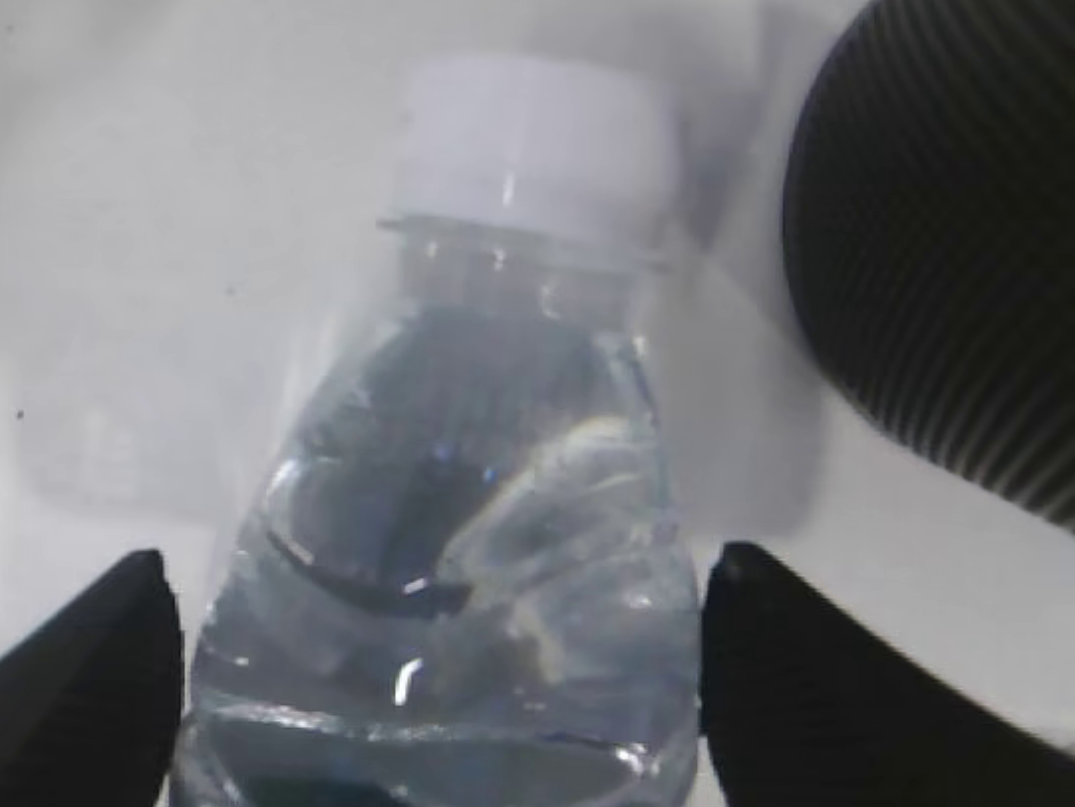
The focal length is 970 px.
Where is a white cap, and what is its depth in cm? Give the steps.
Position in the image: (525, 144)
Edge pixels: (402, 130), (678, 166)
Apparent size = √((678 - 402)² + (166 - 130)²) = 278 px
True size ≈ 4.0 cm
Depth = focal length · true size / apparent size = 970 · 4.0 / 278 = 14.0 cm
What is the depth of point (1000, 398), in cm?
9.3
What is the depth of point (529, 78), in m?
0.139
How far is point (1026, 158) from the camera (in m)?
0.084
